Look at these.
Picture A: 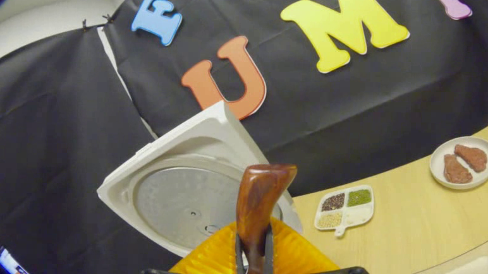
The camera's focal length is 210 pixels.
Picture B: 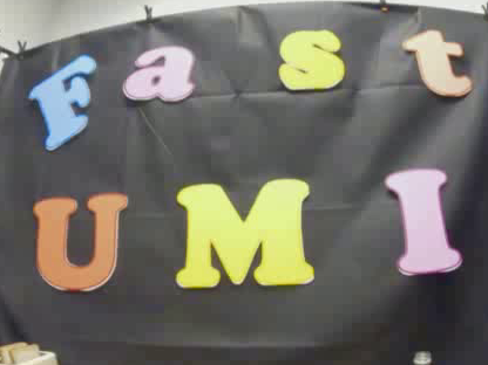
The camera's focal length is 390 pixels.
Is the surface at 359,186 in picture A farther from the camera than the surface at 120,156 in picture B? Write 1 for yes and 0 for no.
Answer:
0
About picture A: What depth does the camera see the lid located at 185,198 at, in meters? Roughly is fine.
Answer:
0.22 m
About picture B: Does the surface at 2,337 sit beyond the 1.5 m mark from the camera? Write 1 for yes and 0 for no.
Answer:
0
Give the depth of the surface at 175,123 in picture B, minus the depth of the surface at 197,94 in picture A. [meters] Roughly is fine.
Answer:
0.33 m
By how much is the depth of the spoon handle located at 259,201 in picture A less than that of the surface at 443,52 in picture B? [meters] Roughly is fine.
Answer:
0.95 m
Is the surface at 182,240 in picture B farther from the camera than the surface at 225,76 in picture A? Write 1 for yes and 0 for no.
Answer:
1
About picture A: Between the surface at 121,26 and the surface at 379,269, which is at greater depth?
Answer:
The surface at 121,26
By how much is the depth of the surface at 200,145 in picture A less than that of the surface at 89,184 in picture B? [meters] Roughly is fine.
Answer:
0.90 m
